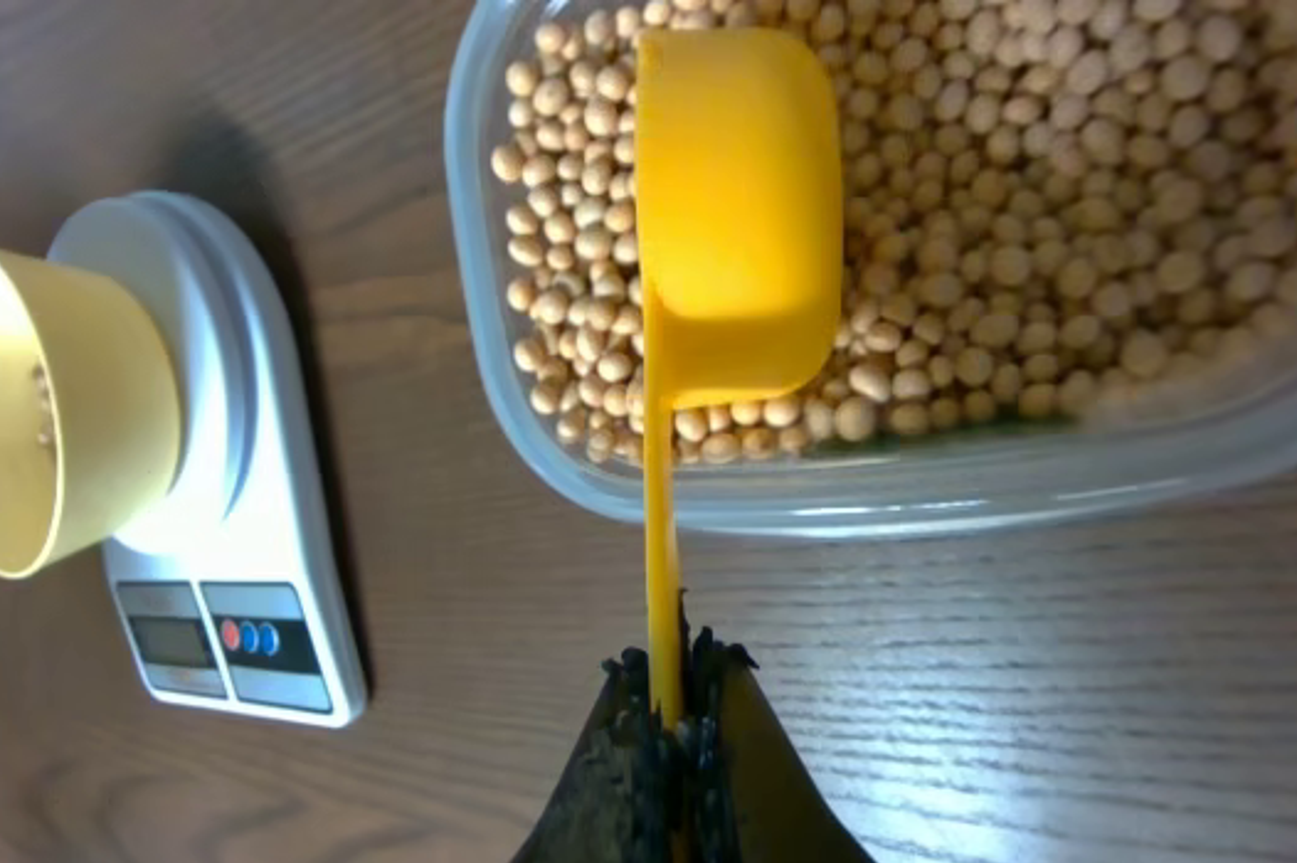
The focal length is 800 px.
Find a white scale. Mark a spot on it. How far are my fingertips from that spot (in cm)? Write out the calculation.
Where the fingertips would meet: at (653, 733), depth ≈ 9.5 cm
White scale: at (223, 575), depth ≈ 32.2 cm
Forward = object depth - fingertip depth = 32.2 - 9.5 = 22.7 cm
Right of the fingertips ≈ -17.5 cm
Down from the fingertips ≈ 2.0 cm
Distance = √(forward² + right² + down²) = √(22.7² + (-17.5)² + 2.0²) = 28.7 cm
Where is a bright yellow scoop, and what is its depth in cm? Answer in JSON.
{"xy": [738, 109], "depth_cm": 11.7}
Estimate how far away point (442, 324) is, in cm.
27.3
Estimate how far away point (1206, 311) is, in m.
0.127
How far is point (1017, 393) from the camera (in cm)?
13.7
